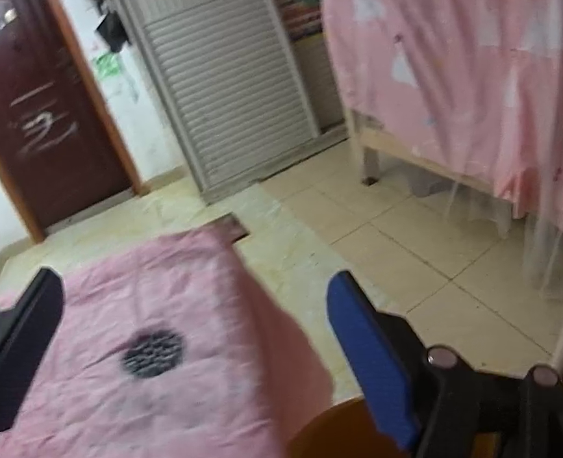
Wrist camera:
Tell me: the surface at (147, 177) or the surface at (186, 112), which is nearer the camera? -> the surface at (186, 112)
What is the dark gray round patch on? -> It is on the pink cloth in the foreground.
The spot @ (350, 456) is further than the cloth @ (162, 448) by how much in m? -> 0.14 m
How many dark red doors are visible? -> There is one dark red door.
Guess how far the surface at (343, 309) is from the lens. (in m) -> 0.11 m
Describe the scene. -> A gripper's two fingers frame a pink cloth-covered surface with a dark round patch on it, inside a home. Behind it are a tiled floor, a dark red door and a gray slatted panel. On the right, pink fabric and sheer netting hang over a light wooden frame.
